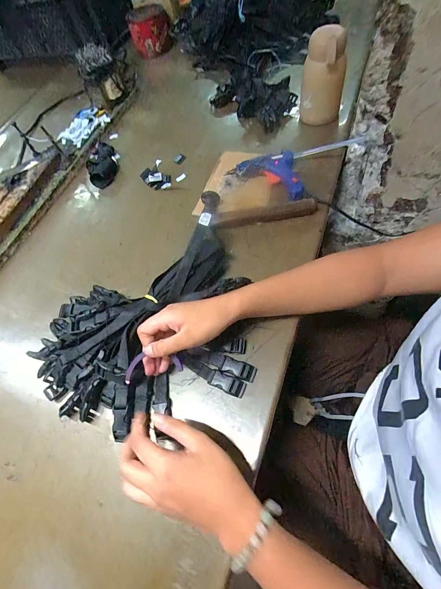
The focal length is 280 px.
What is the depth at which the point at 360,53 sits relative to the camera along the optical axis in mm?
575

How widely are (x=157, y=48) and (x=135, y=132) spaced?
0.363 metres

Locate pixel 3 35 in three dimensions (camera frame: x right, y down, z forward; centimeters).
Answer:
(-66.8, -79.5, 87.6)

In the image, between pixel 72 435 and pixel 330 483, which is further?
pixel 330 483

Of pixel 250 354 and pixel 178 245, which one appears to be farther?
pixel 178 245

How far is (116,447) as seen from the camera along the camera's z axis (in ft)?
1.177

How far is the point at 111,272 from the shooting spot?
0.493 meters

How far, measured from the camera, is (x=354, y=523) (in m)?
0.392

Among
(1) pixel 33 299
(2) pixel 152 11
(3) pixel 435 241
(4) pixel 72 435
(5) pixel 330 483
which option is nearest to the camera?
(3) pixel 435 241

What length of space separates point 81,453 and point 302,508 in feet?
1.059

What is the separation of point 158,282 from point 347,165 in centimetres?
43.1

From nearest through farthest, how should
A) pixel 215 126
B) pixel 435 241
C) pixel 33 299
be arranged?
1. pixel 435 241
2. pixel 33 299
3. pixel 215 126

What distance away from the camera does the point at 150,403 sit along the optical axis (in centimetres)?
36.7

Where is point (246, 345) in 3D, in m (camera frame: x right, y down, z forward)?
(0.035, 0.070, 0.391)

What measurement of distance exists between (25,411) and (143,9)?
42.68 inches

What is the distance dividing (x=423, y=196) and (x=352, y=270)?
237 mm

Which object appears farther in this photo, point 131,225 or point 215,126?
point 215,126

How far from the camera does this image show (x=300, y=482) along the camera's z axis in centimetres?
44.4

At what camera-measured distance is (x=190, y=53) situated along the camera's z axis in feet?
2.741

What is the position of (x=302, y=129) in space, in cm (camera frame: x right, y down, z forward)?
(16.8, -33.9, 58.6)

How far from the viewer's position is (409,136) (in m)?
0.394

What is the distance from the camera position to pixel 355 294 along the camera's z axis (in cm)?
36.1

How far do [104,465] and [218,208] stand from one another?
0.424 meters
